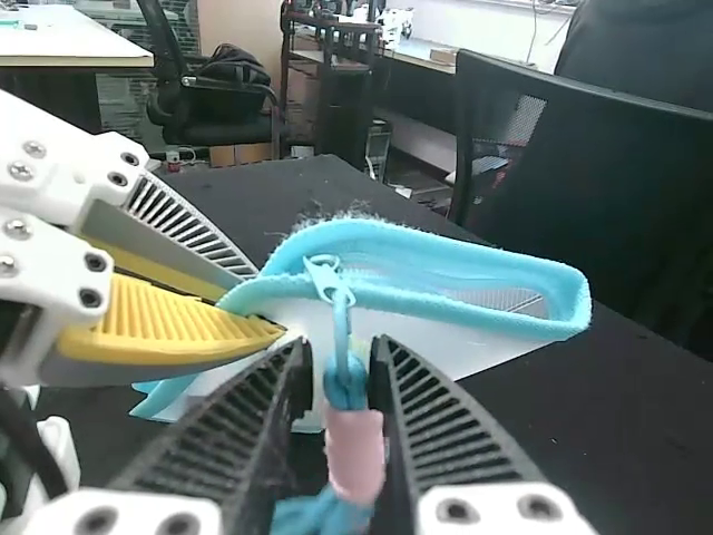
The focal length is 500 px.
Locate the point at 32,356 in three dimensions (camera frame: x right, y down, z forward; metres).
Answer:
(-0.076, 0.023, 0.122)

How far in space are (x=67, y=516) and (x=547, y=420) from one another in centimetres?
34.7

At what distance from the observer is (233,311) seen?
0.169m

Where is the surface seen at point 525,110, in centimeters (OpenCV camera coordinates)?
(24.9, -21.5, 72.3)

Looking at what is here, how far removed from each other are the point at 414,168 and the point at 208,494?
2535 mm

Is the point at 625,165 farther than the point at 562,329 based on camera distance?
Yes

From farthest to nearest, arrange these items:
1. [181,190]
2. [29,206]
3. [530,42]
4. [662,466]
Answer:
[530,42]
[181,190]
[662,466]
[29,206]

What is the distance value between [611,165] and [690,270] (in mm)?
159

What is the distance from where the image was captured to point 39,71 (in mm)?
1462

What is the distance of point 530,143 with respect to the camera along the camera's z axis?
0.731 metres

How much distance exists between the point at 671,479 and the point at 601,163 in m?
0.444

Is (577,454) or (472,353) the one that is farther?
(577,454)

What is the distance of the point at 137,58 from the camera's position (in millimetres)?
1466

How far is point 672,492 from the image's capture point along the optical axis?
31.6 cm

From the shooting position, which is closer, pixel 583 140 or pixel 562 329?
pixel 562 329

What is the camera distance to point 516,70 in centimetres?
72.3

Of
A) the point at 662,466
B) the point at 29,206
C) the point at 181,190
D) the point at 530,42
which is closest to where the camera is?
the point at 29,206

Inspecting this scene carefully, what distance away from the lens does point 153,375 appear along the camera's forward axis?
0.141 m

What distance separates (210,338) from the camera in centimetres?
15.1

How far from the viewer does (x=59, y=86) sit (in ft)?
4.948

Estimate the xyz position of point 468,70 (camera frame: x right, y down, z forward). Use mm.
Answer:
(185, -299, 792)

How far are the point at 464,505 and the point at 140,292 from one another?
10.2 cm

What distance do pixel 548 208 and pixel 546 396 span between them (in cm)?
42.1
